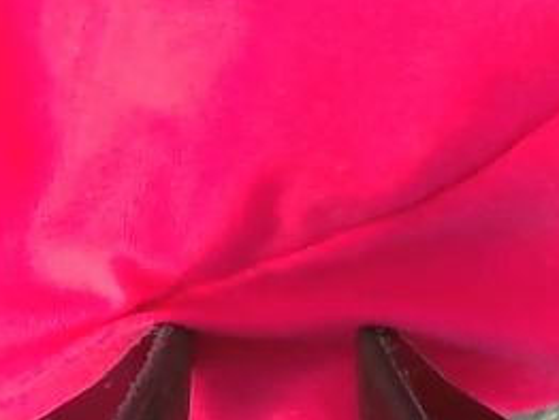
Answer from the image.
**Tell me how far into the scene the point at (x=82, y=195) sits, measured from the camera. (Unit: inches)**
5.7 inches

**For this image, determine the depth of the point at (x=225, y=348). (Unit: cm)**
15.0 centimetres

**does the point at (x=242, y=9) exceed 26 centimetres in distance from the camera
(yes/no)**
No

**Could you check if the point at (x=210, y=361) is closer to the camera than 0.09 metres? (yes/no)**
No

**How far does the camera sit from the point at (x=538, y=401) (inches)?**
5.7 inches

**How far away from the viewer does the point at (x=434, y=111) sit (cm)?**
13.2 centimetres

